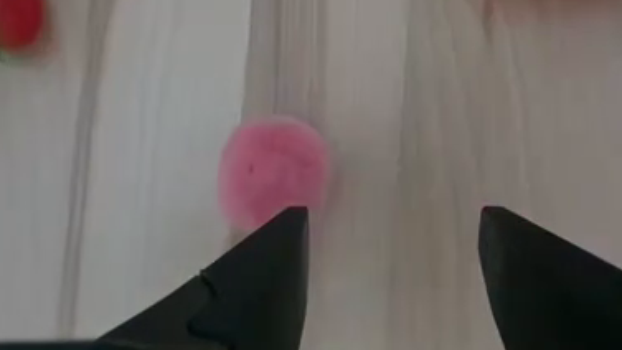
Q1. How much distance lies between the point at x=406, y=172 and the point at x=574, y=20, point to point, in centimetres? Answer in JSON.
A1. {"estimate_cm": 6.9}

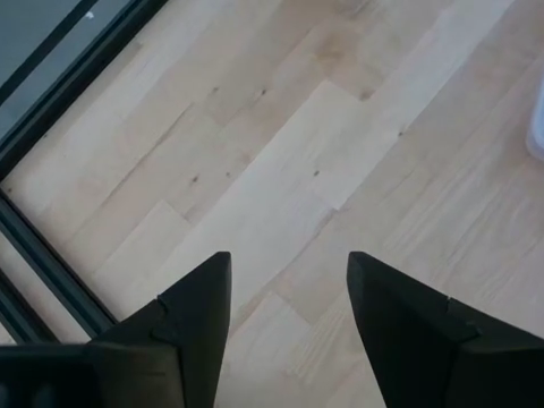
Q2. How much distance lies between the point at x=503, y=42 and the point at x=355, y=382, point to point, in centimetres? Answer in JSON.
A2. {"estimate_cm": 33.4}

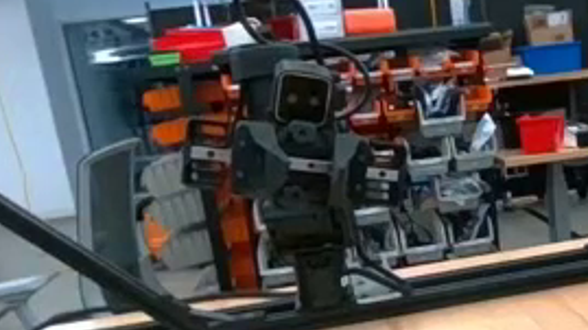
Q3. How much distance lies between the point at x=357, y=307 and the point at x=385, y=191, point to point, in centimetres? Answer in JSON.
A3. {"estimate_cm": 18.0}

